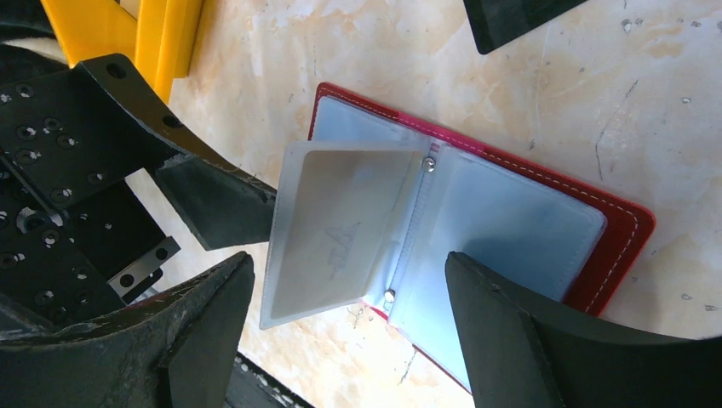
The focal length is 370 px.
* **estimated depth of the spot at pixel <399, 238>:** 17.4 cm
* **measured depth of the spot at pixel <268, 212>:** 14.9 cm
* **the spot at pixel <94, 36> distance to camera:** 29.6 cm
* **the spot at pixel <418, 311> depth from viewpoint:** 17.5 cm
* **distance from camera to the spot at pixel <696, 153>:** 10.0 cm
* **depth to the spot at pixel <460, 320>:** 12.9 cm
